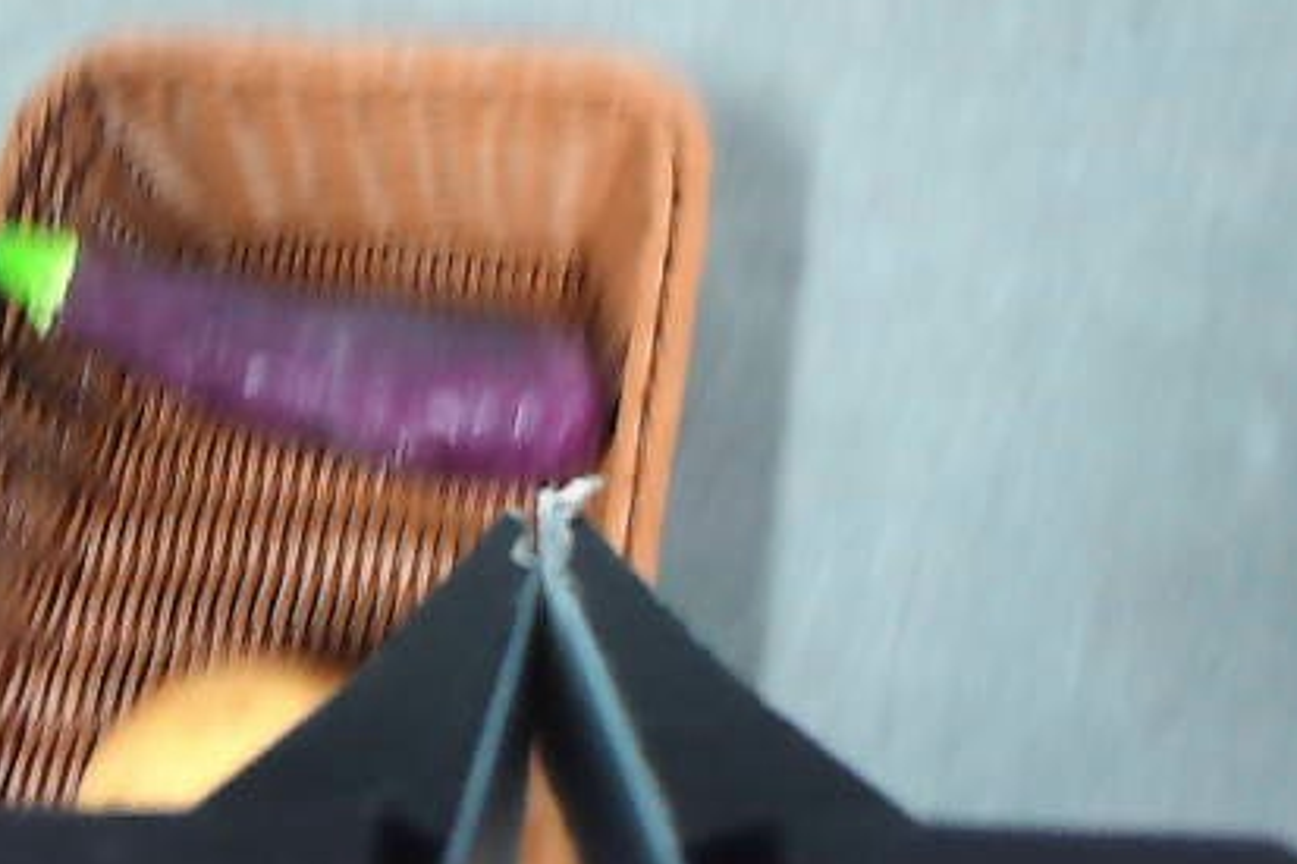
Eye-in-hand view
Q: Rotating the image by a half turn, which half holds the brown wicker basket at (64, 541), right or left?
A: right
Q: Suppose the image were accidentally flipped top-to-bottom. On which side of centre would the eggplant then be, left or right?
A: left
